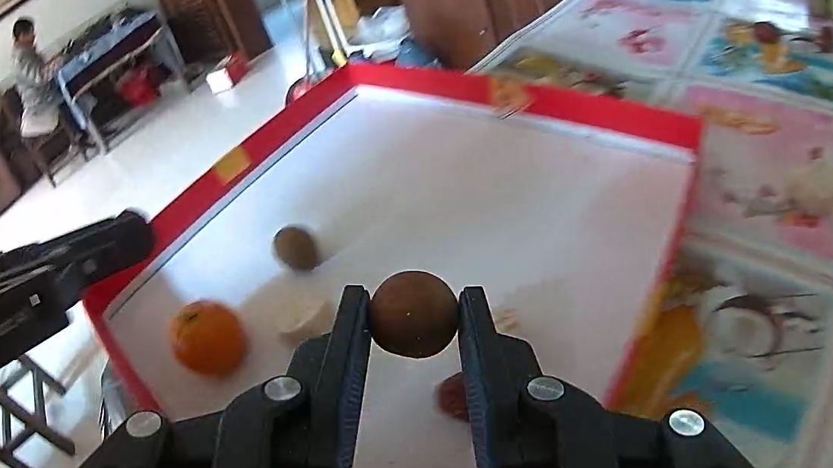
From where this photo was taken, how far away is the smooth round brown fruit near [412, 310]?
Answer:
0.109 meters
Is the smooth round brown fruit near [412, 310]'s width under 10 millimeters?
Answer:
No
